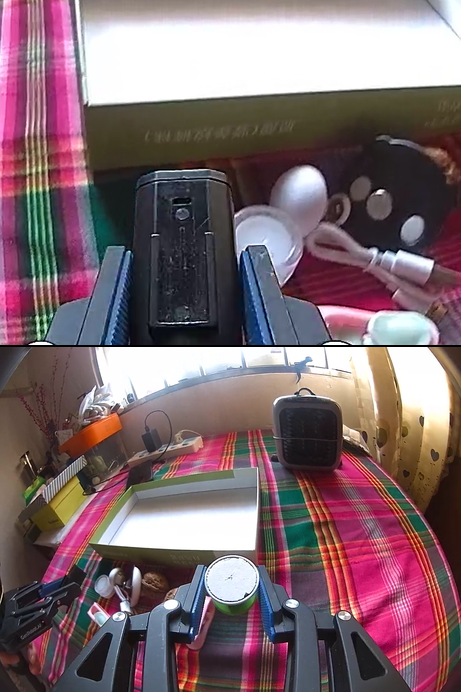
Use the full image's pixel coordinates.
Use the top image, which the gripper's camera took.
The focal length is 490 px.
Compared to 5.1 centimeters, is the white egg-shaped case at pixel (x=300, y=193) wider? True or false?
false
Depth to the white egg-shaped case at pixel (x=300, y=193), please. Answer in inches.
6.5 inches.
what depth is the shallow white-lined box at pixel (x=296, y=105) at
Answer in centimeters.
Somewhere near 18.3 centimeters.
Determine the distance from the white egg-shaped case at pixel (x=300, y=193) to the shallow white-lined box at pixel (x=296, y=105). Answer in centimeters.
That's roughly 3.6 centimeters.
